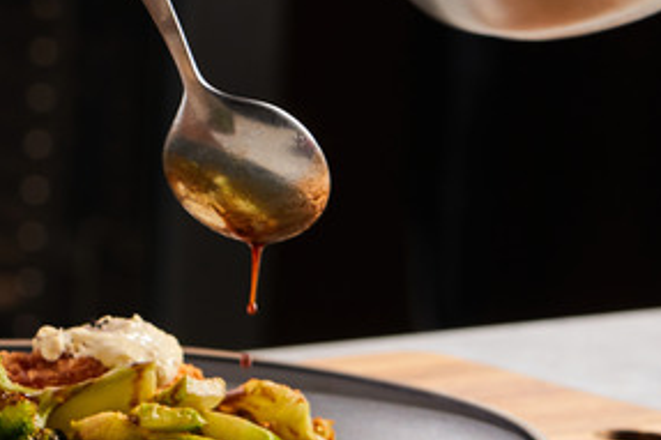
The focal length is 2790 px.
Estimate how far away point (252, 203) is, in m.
0.895
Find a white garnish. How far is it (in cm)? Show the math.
Pixel: (111, 344)
Opposite edges: (33, 337), (180, 351)
Size in the image = √((180 − 33)² + (351 − 337)²) = 148 px
Physical size ≈ 4.5 cm
Depth = focal length × physical size / size in the image = 2790 × 4.5 / 148 = 84.8 cm
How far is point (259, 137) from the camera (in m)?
0.896
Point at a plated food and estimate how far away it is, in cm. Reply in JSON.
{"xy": [116, 427], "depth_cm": 81.2}
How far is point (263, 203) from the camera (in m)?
0.893
